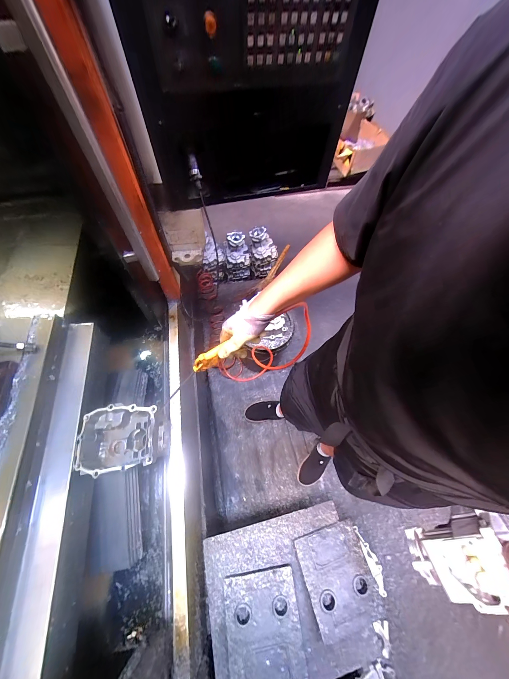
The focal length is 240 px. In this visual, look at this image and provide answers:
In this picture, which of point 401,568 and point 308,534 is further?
point 401,568

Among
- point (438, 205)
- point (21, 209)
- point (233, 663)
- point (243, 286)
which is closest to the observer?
point (438, 205)

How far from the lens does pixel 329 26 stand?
0.520m

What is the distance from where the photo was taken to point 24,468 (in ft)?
2.053

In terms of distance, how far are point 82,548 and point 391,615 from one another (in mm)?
1352

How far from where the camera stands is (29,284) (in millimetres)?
910

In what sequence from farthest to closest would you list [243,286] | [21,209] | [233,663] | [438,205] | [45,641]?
[243,286]
[21,209]
[233,663]
[45,641]
[438,205]

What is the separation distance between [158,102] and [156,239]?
342 mm

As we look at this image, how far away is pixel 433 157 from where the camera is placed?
202 mm

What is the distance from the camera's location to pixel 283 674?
0.659m

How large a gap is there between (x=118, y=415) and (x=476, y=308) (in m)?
0.864

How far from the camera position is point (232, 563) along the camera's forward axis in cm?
78.0

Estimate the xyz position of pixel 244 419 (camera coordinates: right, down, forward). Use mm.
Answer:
(-56, 448, 1371)

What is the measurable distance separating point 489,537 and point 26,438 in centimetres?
110.3

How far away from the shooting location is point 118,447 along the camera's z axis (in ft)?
2.540

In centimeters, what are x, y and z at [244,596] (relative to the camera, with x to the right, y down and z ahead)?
(-3.0, 76.6, 72.6)

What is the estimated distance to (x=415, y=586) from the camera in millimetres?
1153

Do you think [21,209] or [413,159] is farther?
[21,209]

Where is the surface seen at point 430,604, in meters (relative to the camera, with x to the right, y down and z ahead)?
(0.810, 1.223, 1.123)

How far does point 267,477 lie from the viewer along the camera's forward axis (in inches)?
49.03

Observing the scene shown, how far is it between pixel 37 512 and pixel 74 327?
535 millimetres

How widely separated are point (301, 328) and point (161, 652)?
58.94 inches

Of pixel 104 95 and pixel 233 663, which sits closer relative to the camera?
pixel 104 95
